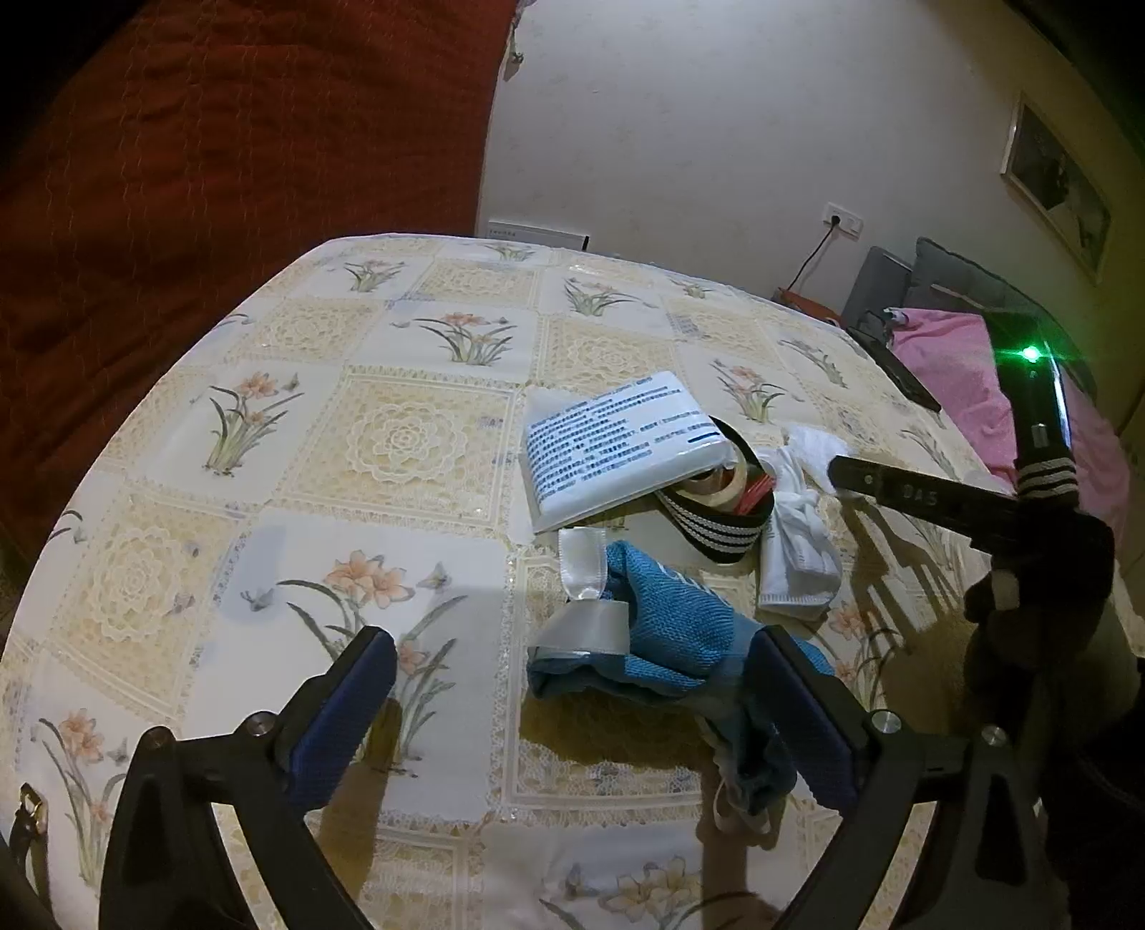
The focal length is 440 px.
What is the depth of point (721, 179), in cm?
126.0
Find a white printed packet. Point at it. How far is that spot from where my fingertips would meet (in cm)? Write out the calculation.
Where the fingertips would meet: pixel (574, 619), depth ≈ 13.1 cm
White printed packet: pixel (642, 437), depth ≈ 16.7 cm
Forward = object depth - fingertip depth = 16.7 - 13.1 = 3.6 cm
Right of the fingertips ≈ 2.6 cm
Down from the fingertips ≈ -6.0 cm
Straight-line distance = √(forward² + right² + down²) = √(3.6² + 2.6² + (-6.0)²) = 7.5 cm
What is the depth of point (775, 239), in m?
1.39
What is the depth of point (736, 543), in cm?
17.9
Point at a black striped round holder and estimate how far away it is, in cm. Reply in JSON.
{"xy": [725, 537], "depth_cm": 17.8}
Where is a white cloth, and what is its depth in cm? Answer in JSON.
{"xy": [801, 569], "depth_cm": 16.4}
